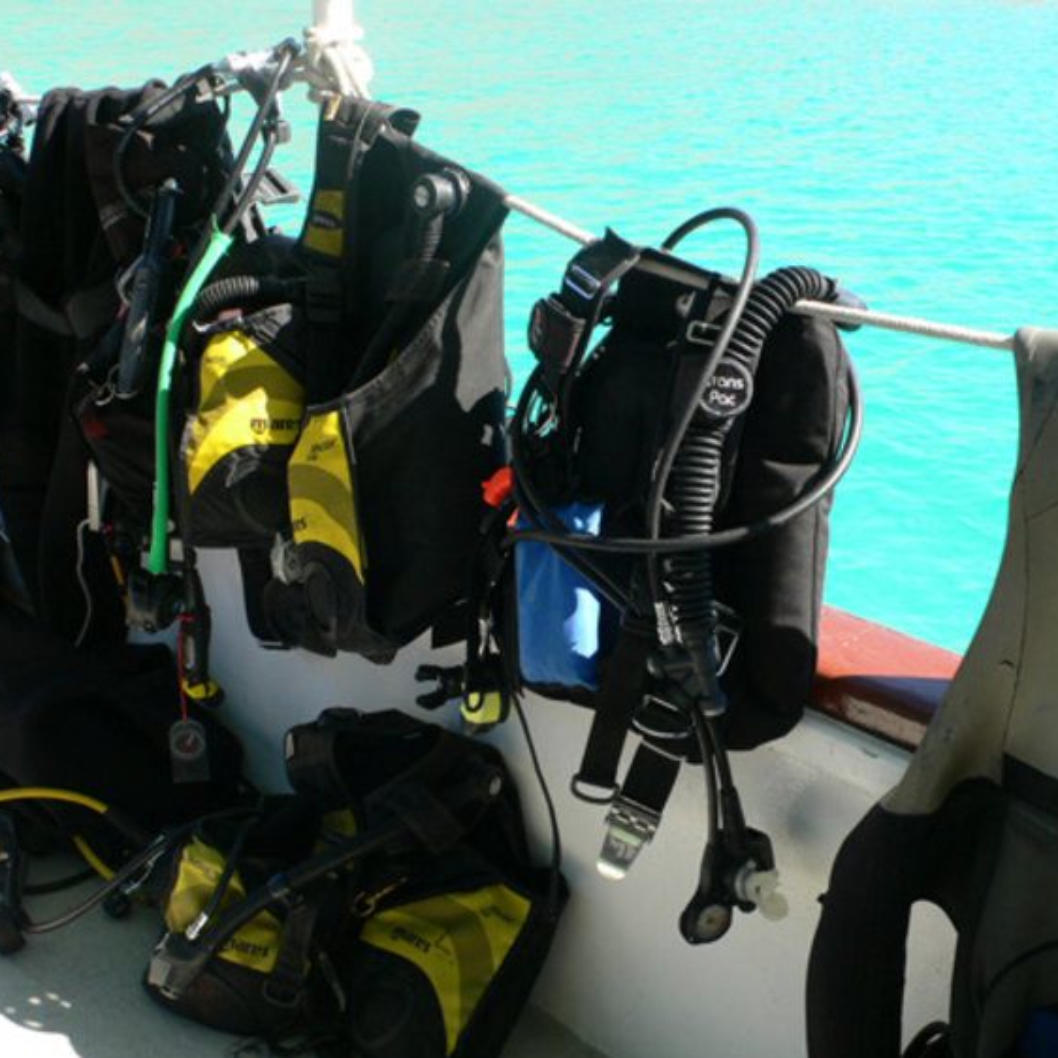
Operator: how far away is the hanging dive gear at (676, 531) from the camera in this shot
(Unit: meters) A rough figure will do.
Robot: ~2.2m
Operator: Say how far the black air hose at (705, 467) is from the dive tank strap at (609, 750). (Unit: meters) A rough figure will do.
Robot: ~0.4m
Operator: Calculate the distance from the dive hose at (194, 288) to the velcro strap at (614, 712). (Unit: meters) A rough figure will do.
Robot: ~0.9m
